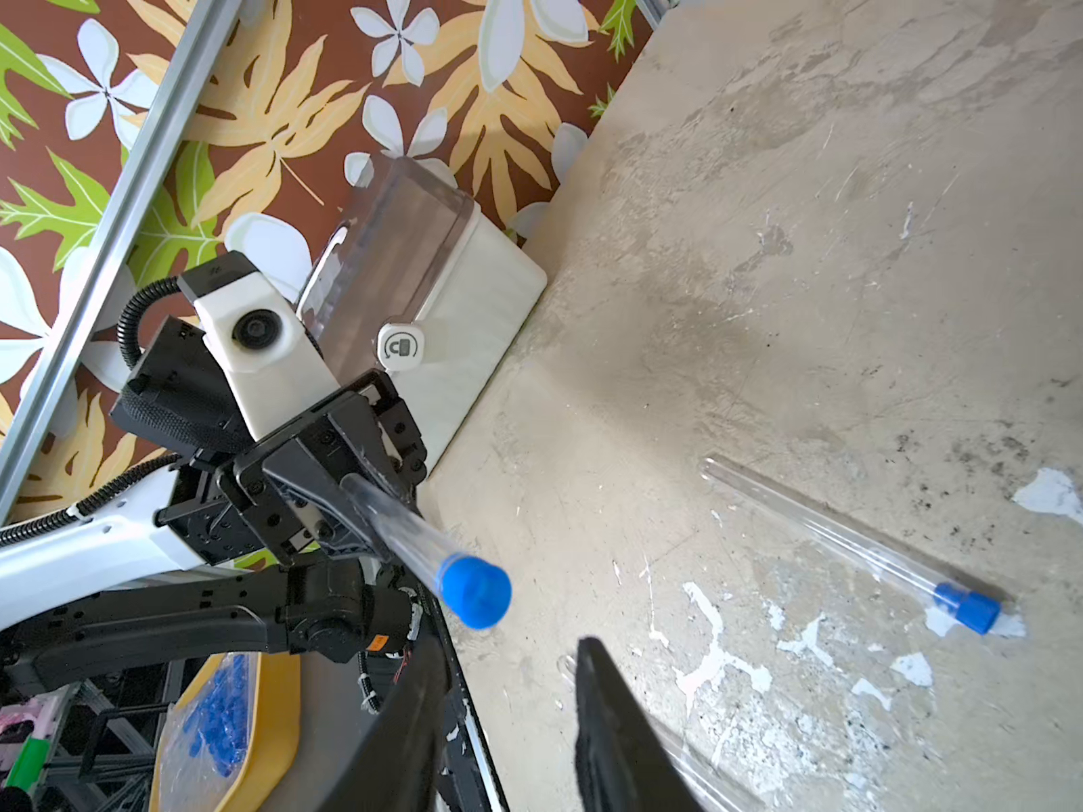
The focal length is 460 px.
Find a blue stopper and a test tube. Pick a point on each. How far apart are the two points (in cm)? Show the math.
Blue stopper: pixel (474, 582), depth ≈ 12.3 cm
Test tube: pixel (866, 551), depth ≈ 25.2 cm
Difference across the image ≈ 21.1 cm
Depth difference = 25.2 − 12.3 = 12.9 cm
Distance = √(difference across the image² + depth difference²) = √(21.1² + 12.9²) = 24.7 cm
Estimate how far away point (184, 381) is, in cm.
26.4
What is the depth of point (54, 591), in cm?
32.0
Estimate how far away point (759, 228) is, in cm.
37.7
